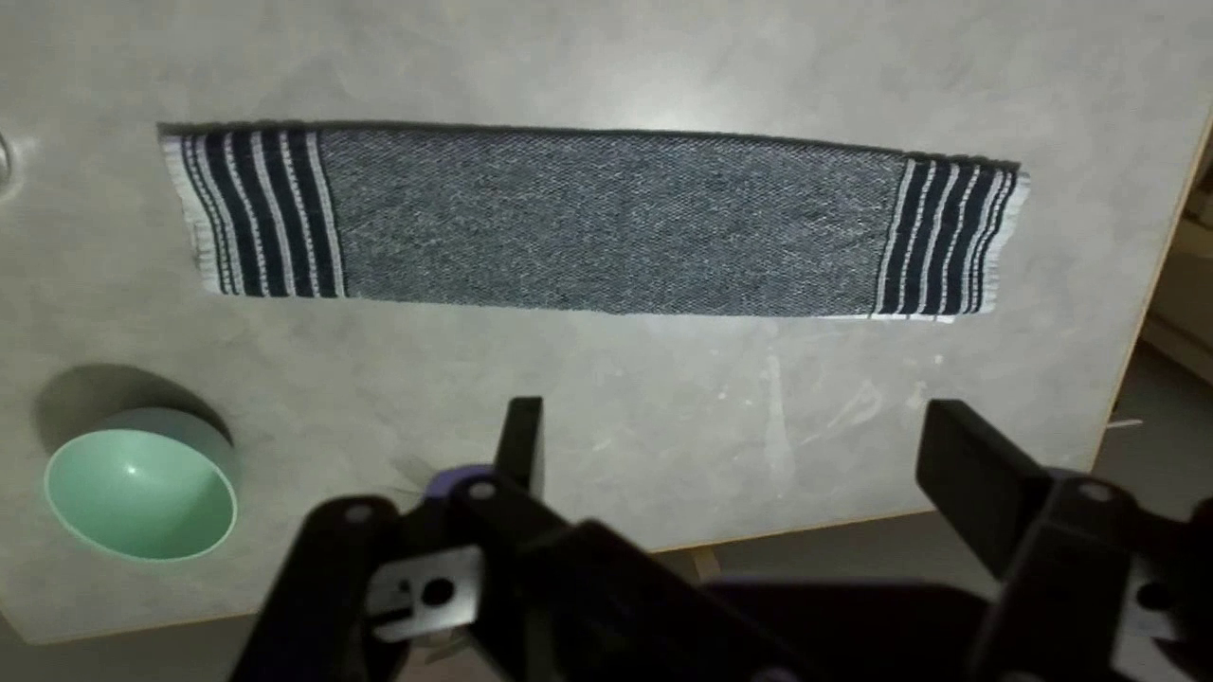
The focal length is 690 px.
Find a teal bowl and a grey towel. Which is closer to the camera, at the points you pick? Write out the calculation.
Teal bowl: at (140, 493), depth ≈ 65.5 cm
Grey towel: at (474, 216), depth ≈ 55.6 cm
Depths: 55.6 < 65.5
Answer: grey towel
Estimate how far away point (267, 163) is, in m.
0.520
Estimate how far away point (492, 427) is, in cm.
69.0
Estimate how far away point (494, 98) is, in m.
0.531
